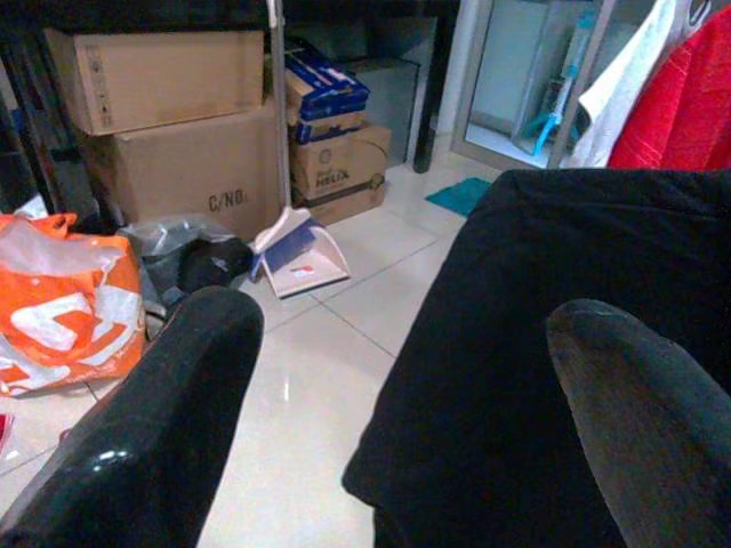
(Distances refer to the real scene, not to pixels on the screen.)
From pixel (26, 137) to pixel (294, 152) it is 59 cm.
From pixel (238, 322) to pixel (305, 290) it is 108 cm.
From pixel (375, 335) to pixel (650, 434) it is 100 cm.
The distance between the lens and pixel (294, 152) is 126 cm.
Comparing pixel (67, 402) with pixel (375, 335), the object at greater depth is pixel (375, 335).
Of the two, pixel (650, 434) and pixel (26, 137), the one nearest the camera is pixel (650, 434).
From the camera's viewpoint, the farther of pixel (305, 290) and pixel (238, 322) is pixel (305, 290).
